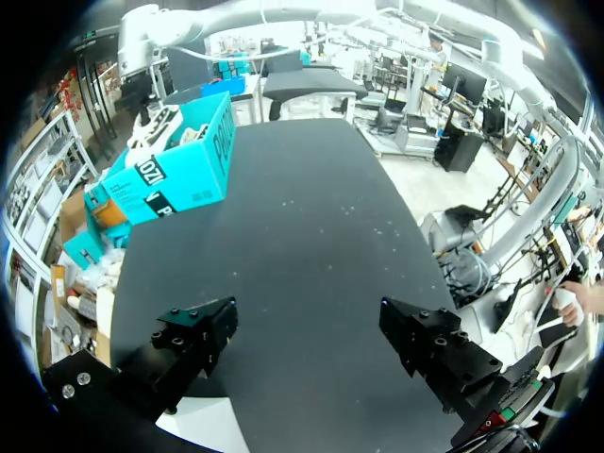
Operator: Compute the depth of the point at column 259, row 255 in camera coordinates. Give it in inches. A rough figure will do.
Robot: 13
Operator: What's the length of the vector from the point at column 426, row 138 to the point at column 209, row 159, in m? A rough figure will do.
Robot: 2.10
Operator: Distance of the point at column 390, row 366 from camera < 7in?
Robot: no
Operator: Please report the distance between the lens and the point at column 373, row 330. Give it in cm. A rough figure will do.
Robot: 26
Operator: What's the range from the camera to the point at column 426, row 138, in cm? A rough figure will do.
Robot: 164
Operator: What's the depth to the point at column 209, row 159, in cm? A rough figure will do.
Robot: 32
